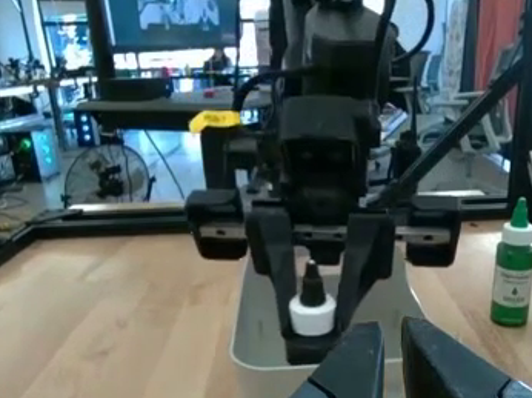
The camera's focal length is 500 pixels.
So, are my fingers currently left of the green bottle? Write 1 for yes and 0 for no.
1
Determine whether a 62 centimeters forward translation of the gripper moves the fingertips beyond the point level with the green bottle. Write 1 for yes and 0 for no.
1
